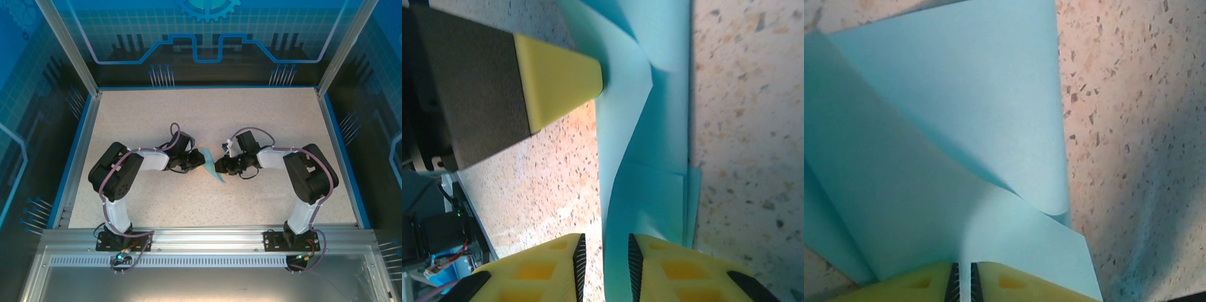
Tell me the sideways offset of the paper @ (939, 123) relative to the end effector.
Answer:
My estimate is 0.005 metres left.
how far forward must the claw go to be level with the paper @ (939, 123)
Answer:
Approx. 0.007 metres.
